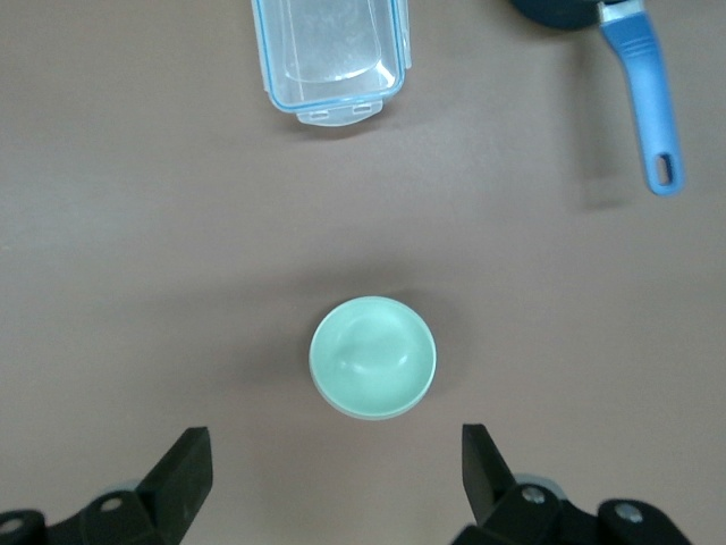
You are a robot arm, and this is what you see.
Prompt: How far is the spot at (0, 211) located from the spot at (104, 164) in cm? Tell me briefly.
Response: About 14.6 centimeters, straight-line.

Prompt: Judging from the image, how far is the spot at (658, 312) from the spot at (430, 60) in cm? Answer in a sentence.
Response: My estimate is 37.9 centimeters.

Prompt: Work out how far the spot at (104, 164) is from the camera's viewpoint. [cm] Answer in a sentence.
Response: I'd say 50.3 centimeters.

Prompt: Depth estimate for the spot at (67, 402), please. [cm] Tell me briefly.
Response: Approximately 55.4 centimeters.

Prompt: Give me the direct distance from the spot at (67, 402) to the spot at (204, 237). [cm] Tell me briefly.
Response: Looks like 28.6 centimeters.

